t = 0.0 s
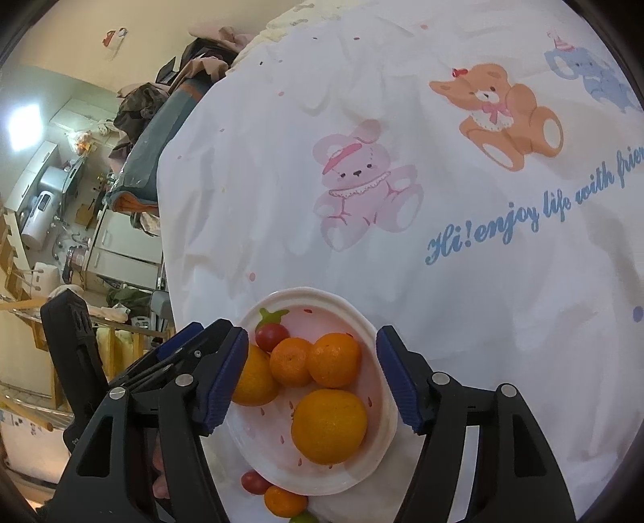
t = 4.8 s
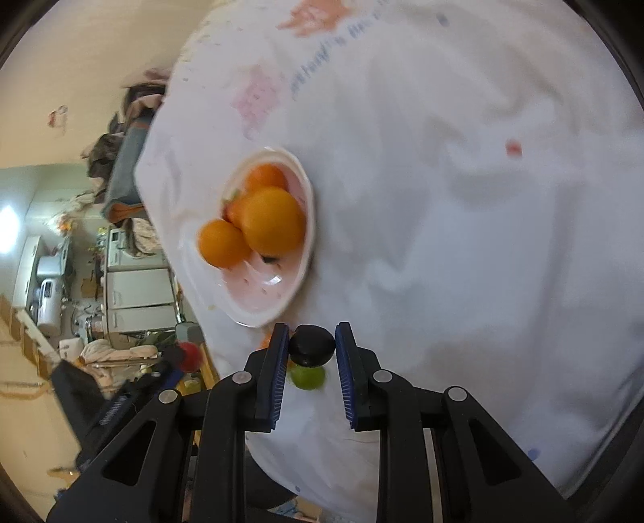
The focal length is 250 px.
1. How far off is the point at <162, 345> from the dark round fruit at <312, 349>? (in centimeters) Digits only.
239.0
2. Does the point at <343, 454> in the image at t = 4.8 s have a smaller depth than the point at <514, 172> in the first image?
No
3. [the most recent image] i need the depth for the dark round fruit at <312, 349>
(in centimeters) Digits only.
12.2
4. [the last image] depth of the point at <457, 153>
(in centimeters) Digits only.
12.2
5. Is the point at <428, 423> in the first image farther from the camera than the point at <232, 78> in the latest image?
No
